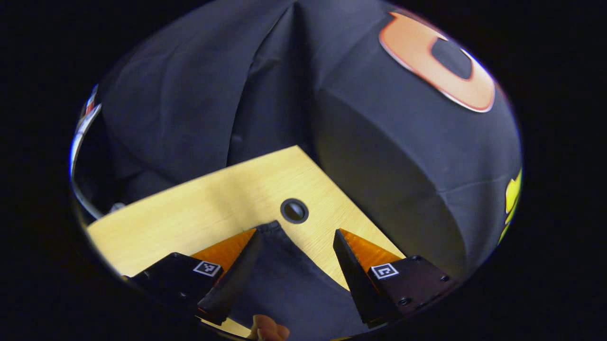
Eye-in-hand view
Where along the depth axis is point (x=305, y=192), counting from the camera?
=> 27.0 cm
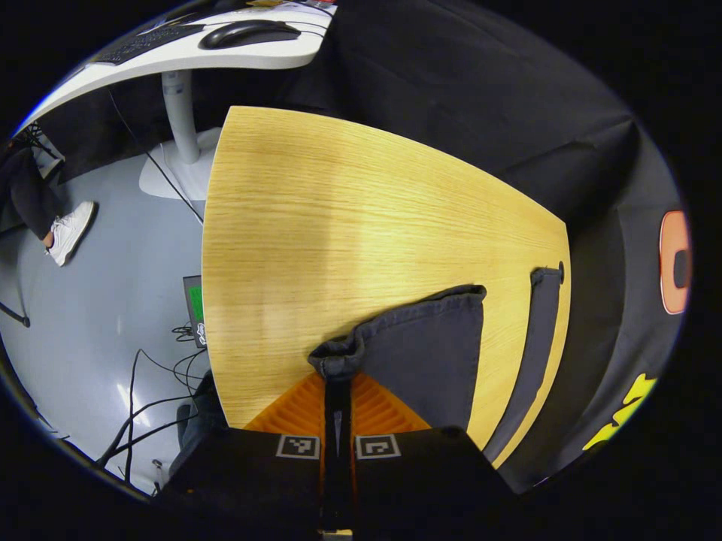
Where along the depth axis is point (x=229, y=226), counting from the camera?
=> 11.3 cm
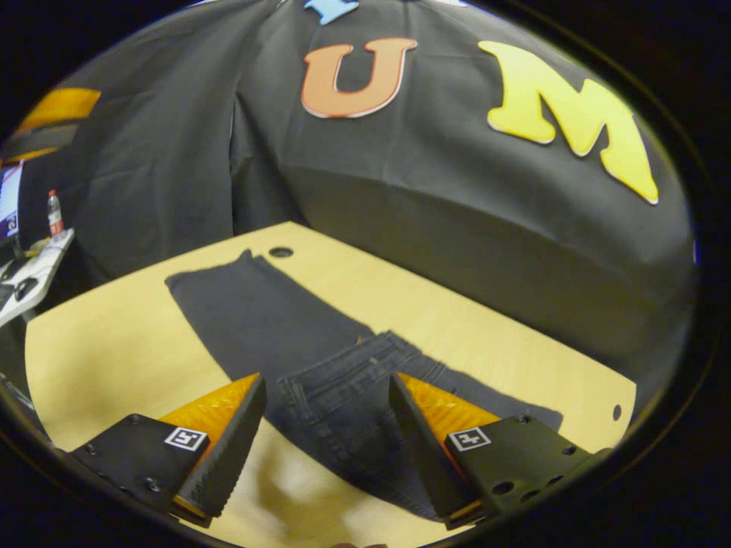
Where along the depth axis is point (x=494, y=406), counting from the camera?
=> 22.7 cm
